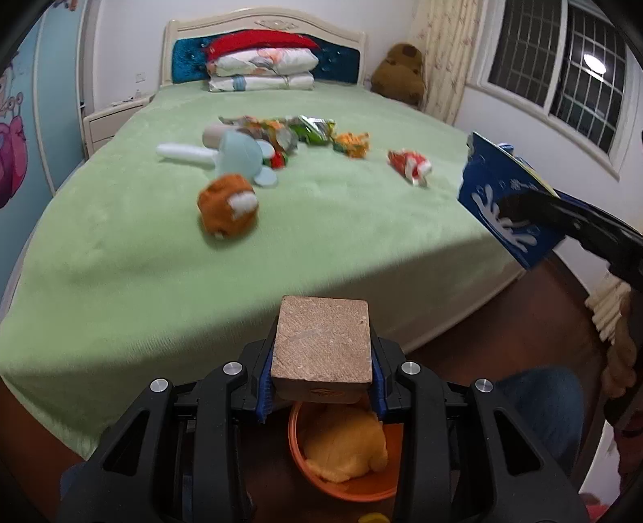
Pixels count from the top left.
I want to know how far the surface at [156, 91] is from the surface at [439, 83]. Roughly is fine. 8 ft.
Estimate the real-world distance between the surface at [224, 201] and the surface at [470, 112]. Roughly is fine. 8 ft.
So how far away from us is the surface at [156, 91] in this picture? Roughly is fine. 4 ft.
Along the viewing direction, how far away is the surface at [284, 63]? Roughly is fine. 4 ft.
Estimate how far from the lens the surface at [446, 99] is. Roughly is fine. 5 ft.
